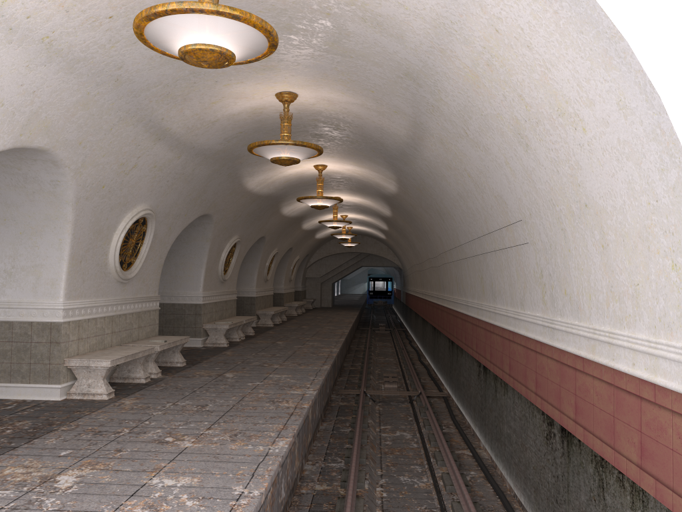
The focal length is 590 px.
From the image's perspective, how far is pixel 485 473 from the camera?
7766 millimetres

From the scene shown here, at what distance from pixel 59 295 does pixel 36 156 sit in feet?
6.36

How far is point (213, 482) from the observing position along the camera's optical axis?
4.49 m

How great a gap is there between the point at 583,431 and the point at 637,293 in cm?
153

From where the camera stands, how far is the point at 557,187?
4641 mm

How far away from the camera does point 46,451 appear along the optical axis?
523cm

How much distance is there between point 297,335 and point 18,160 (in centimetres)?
1088

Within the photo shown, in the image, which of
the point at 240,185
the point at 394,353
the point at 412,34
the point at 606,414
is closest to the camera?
the point at 606,414

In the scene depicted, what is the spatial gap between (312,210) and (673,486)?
1664 cm

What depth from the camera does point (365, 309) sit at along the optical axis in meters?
52.8

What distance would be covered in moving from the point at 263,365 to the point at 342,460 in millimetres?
2740

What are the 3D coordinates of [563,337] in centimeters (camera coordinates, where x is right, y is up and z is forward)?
(194, -71, 515)

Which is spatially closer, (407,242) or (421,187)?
(421,187)

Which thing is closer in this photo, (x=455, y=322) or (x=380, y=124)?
(x=380, y=124)

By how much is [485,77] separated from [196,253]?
9803mm

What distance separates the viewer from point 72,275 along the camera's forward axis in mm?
7637

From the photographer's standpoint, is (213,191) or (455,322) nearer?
(213,191)

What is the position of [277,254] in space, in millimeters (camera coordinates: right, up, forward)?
(-2302, 60, 21376)

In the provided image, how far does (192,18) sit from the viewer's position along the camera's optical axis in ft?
12.5

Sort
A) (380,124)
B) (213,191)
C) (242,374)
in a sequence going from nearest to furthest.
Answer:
(380,124)
(242,374)
(213,191)

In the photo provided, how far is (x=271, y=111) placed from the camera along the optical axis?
856 cm

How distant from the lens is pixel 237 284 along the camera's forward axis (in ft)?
63.9

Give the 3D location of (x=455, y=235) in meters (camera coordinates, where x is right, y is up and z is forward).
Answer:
(2.02, 0.36, 10.43)
